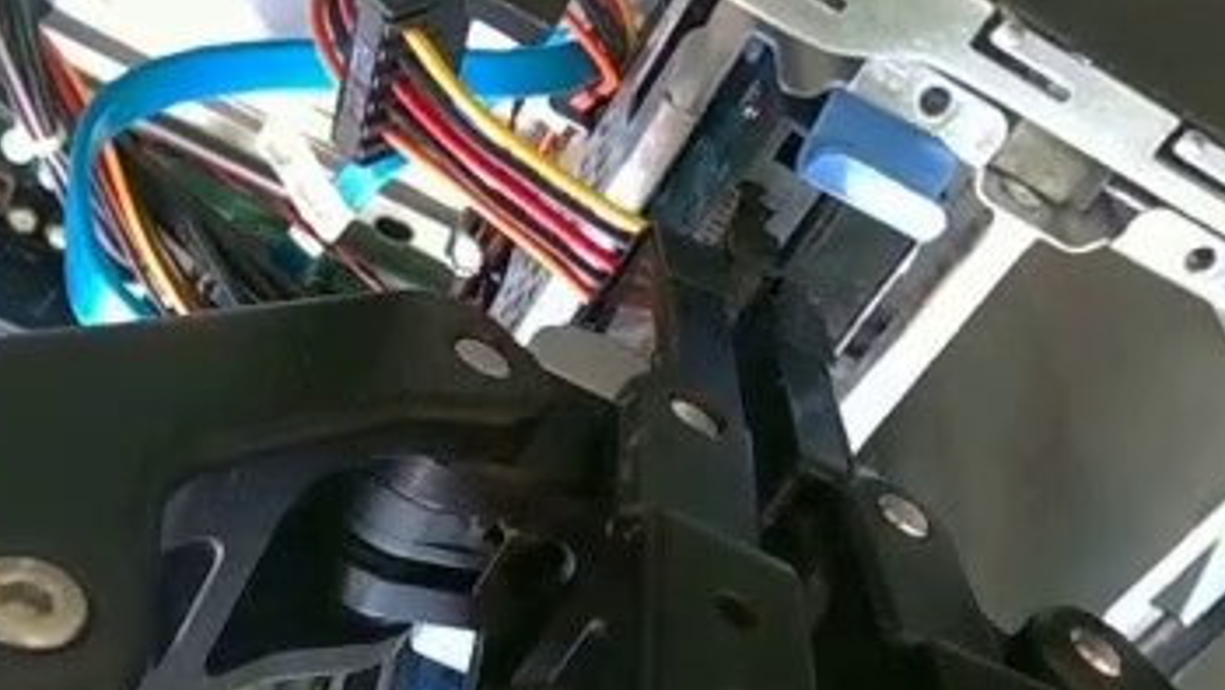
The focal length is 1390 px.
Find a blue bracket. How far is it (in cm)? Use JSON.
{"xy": [876, 166], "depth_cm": 14.5}
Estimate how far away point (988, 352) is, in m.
0.288
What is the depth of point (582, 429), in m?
0.122
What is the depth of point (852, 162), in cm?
14.5
